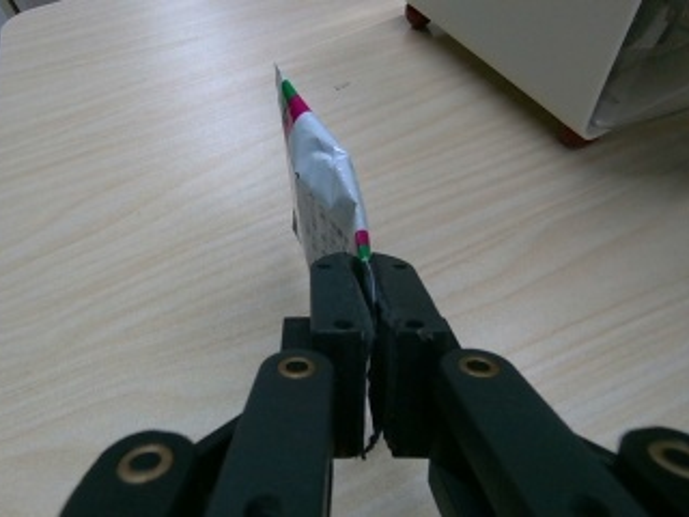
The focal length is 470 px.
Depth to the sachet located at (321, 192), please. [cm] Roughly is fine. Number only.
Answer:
12
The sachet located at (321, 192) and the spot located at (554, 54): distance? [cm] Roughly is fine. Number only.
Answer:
12
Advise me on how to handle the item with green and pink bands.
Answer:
Grip it gently by its edge, without squeezing or tearing it.
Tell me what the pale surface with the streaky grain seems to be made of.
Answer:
Wood or wood-effect laminate.
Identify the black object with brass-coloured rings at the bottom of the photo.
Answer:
It is a robotic gripper with its jaws closed together.
